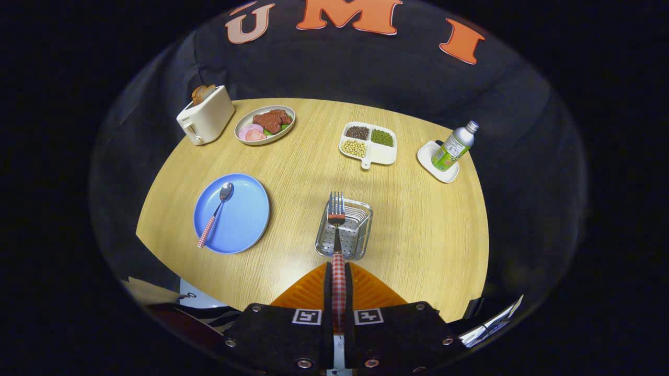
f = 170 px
camera to the point at (326, 168) distance pls
Answer in a sentence.

Judging by eye, the point at (326, 168) is 15.8 inches from the camera.

What's the camera depth reading for the point at (235, 218)? Answer in a sentence.

From the lens, the point at (235, 218) is about 12.7 inches away.

At what distance from the camera does the point at (390, 211) appear? Answer in a sentence.

Along the camera's viewing axis, the point at (390, 211) is 13.9 inches out.

Depth estimate for the point at (326, 151), please. Answer in a sentence.

In camera coordinates, the point at (326, 151) has a depth of 16.8 inches.

What depth would a depth sensor at the camera report for the point at (481, 173)? Answer in a sentence.

The image puts the point at (481, 173) at a depth of 28.1 inches.

How much distance separates the camera from the point at (239, 244)? Answer in a sentence.

Measured from the camera, the point at (239, 244) is 11.6 inches away.

How far off is the point at (245, 238) from whoever took this picture? Answer in a sentence.

The distance between the lens and the point at (245, 238) is 11.9 inches.

Roughly how far is the point at (390, 211) from the point at (235, 218) in the actual scene? Answer in a sentence.

The actual distance between the point at (390, 211) and the point at (235, 218) is close to 13.3 inches.

